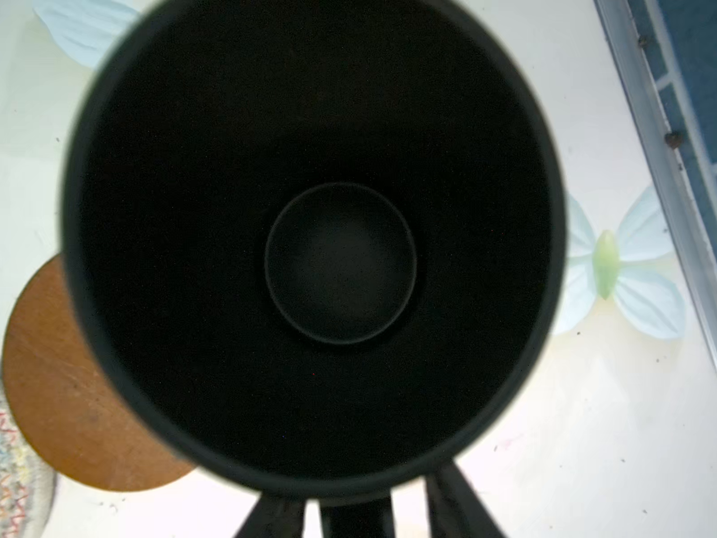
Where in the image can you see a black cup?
(339, 261)

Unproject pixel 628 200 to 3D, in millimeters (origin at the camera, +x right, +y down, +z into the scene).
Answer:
(142, -33, 159)

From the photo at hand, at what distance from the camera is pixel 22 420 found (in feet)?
0.45

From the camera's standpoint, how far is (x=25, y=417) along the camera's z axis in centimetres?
13.6

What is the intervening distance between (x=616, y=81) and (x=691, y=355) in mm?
140

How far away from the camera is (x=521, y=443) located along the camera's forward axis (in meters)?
0.15

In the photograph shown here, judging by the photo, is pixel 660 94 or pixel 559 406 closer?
pixel 559 406

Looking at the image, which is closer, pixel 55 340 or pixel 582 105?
pixel 55 340

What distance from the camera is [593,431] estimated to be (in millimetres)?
152

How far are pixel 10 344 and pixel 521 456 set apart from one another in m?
0.25

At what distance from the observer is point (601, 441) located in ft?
0.50

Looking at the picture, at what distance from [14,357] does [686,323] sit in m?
0.33

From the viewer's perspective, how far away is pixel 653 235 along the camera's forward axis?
0.16 metres

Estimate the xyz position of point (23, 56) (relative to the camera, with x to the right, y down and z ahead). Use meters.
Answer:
(-0.166, -0.098, 0.154)

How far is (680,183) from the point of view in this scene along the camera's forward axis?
210mm

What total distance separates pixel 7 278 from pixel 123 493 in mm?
114

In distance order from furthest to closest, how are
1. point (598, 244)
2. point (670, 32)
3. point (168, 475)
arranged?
point (670, 32), point (598, 244), point (168, 475)

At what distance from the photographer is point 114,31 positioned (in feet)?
0.51
